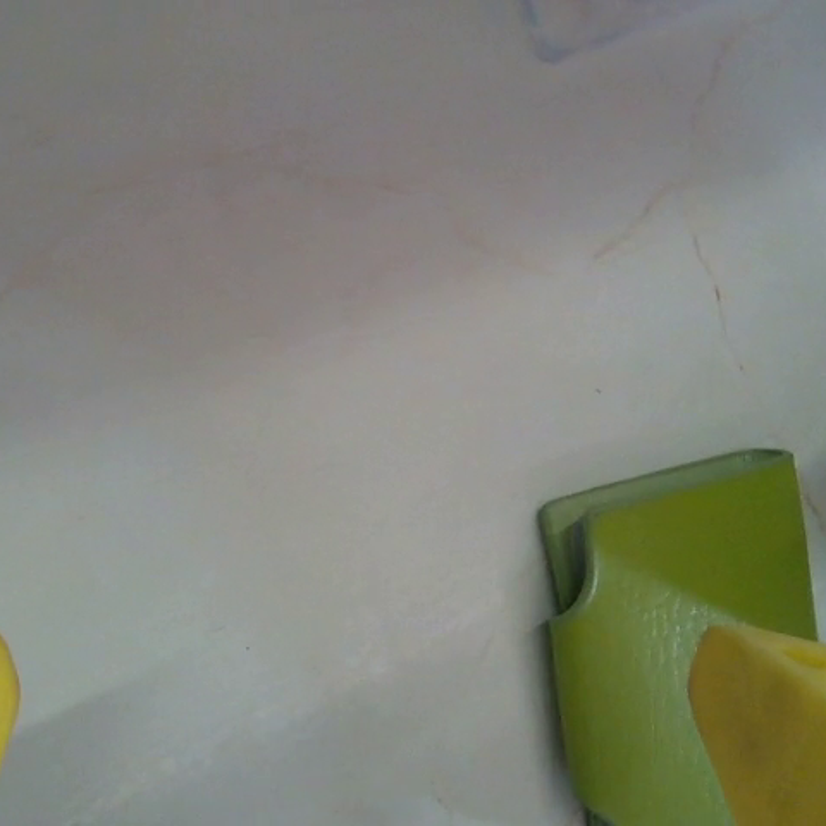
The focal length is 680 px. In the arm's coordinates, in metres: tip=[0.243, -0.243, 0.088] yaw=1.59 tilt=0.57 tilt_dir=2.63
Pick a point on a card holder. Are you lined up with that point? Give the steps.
Card holder: pixel (684, 570)
Where the gripper would land: (258, 569)
Error right in the picture ≈ 0.112 m
Error up in the picture ≈ -0.006 m
Picture right, in the arm's axes = (cos(yaw), sin(yaw)) = (cos(1.59), sin(1.59)) = (-0.019, 1.000)
Picture up, in the arm's axes = (-sin(yaw), cos(yaw)) = (-1.000, -0.019)
Move = error right × picture right + error up × picture up = 0.112 × (-0.019, 1.000) + (-0.006) × (-1.000, -0.019) = (0.004, 0.112) m
New position = tip + move = (0.243, -0.243) + (0.004, 0.112) = (0.247, -0.131) m
Length of the move = √(0.004² + 0.112²) = 0.112 m
Lined up (within 0.02 m)? 0.112 ≥ 0.02, so no
